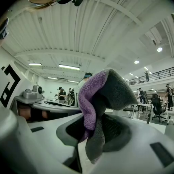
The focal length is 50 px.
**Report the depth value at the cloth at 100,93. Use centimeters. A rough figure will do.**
9 cm

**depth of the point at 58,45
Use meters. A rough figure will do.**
1.66 m

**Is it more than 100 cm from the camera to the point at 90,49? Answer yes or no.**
yes

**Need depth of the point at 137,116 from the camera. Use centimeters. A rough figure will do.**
146 cm

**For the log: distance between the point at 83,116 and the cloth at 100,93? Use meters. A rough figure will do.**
0.05 m

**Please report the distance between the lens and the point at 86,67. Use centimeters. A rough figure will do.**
316 cm

